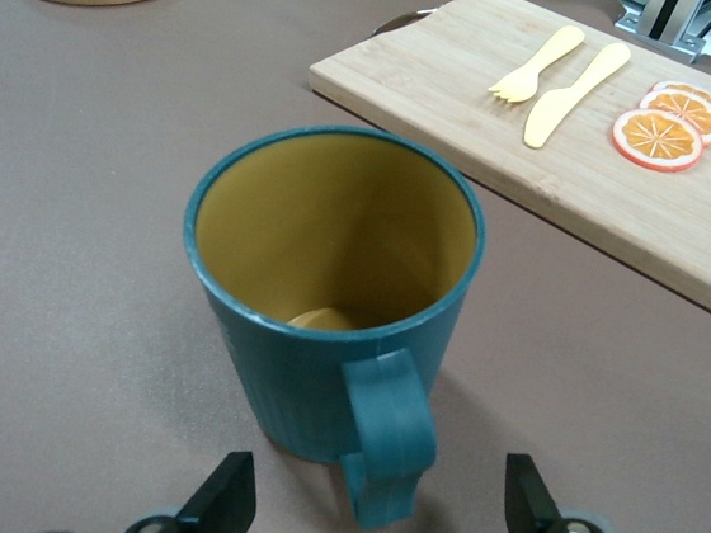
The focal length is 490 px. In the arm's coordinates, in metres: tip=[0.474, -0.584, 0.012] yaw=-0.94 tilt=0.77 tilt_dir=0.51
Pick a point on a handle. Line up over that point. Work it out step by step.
Handle: at (387, 435)
Going straight down, the gripper lands at: (379, 487)
Offset right in the image ≈ -0.001 m
Offset up in the image ≈ -0.008 m (measured in the arm's xy plane; from this camera angle, the point appears above the landing spot)
Image right, in the arm's axes = (cos(yaw), sin(yaw)) = (cos(-0.94), sin(-0.94)) = (0.590, -0.808)
Image up, in the arm's axes = (-sin(yaw), cos(yaw)) = (0.808, 0.590)
Move = offset right · image right + offset up · image up = -0.001 · (0.590, -0.808) + (-0.008) · (0.808, 0.590) = (-0.007, -0.004) m
New position = tip + move = (0.474, -0.584) + (-0.007, -0.004) = (0.467, -0.588) m
Length of the move = √((-0.007)² + (-0.004)²) = 0.008 m
Lined up already (within 0.02 m)? 0.008 < 0.02, so yes
